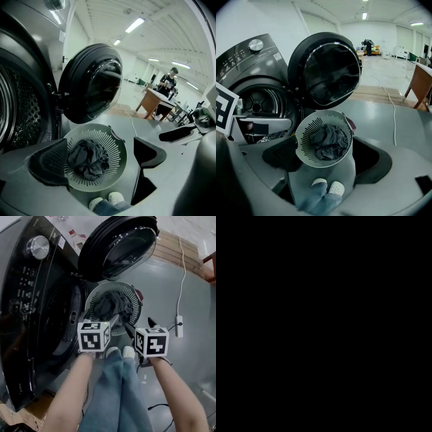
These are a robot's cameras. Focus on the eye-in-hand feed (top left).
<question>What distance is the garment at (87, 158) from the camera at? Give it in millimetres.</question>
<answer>Approximately 314 millimetres.</answer>
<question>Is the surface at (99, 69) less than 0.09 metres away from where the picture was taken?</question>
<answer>no</answer>
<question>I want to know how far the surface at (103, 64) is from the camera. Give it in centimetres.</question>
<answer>About 21.7 centimetres.</answer>
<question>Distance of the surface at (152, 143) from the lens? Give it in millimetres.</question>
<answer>Roughly 712 millimetres from the viewpoint.</answer>
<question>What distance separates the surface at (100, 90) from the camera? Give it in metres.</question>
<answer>0.306 metres from the camera.</answer>
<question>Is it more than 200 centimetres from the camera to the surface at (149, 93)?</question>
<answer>no</answer>
